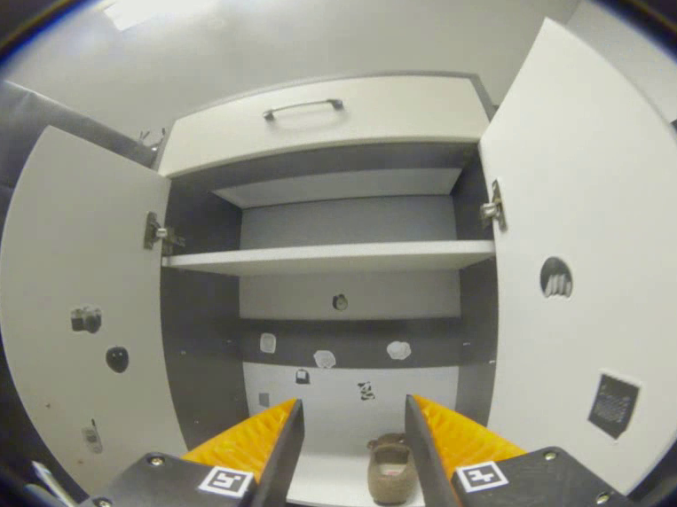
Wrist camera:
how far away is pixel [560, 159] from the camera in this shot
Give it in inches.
5.9 in
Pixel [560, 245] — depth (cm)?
16.4 cm
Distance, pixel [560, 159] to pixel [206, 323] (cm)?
57.4 cm
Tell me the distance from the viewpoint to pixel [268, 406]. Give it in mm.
562 mm
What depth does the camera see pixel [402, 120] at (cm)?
33.3 cm
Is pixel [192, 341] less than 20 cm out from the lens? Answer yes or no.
no
